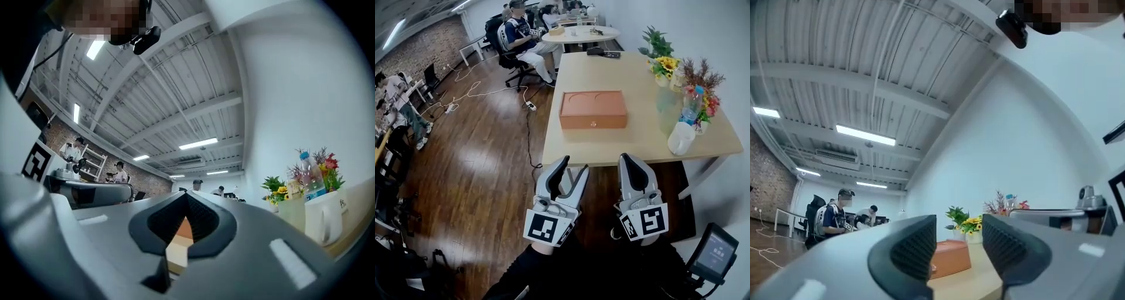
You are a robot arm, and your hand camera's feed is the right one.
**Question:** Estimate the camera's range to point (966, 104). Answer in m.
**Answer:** Around 1.944 metres.

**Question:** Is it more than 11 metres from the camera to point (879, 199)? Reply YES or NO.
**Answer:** NO.

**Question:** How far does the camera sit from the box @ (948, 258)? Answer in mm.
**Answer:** I'd say 240 millimetres.

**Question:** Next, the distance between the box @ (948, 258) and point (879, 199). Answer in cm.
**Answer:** Best guess: 536.6 centimetres.

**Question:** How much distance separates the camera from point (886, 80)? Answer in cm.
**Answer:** I'd say 192.8 centimetres.

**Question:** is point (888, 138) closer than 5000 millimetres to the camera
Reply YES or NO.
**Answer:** YES.

